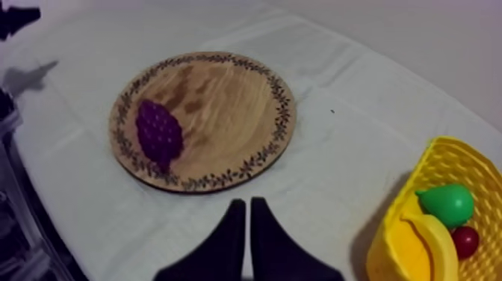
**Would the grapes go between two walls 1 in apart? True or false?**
False.

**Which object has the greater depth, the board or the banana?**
board

